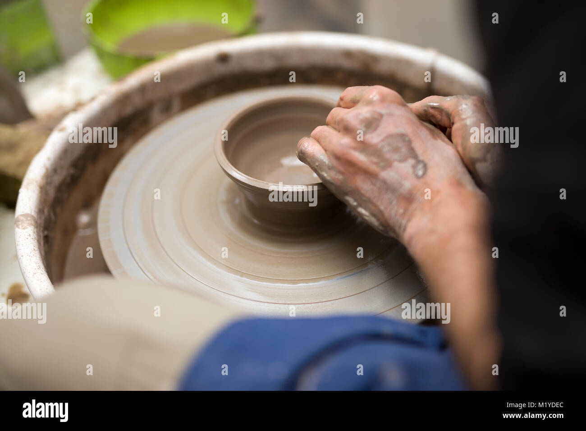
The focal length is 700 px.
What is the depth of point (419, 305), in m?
0.56
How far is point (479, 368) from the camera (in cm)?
39.4
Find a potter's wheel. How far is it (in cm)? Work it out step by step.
Location: (234, 241)
Edge pixels: (112, 176), (423, 300)
Span in the image = √((423 - 112)² + (300 - 176)²) = 335 px
Physical span ≈ 29.0 cm
Depth = focal length × physical span / span in the image = 700 × 29.0 / 335 = 60.6 cm
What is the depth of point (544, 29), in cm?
36.8
